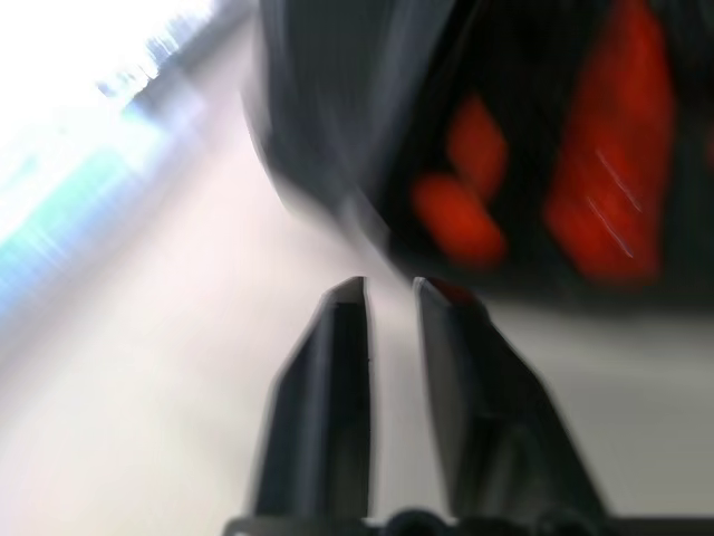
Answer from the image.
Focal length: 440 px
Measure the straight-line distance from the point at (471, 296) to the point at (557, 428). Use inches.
1.1 inches

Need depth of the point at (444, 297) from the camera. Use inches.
3.3 inches

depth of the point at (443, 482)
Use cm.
7.4 centimetres

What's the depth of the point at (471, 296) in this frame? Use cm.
8.4 centimetres

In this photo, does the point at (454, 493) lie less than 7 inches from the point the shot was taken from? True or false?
true

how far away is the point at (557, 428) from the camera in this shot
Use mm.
63 millimetres

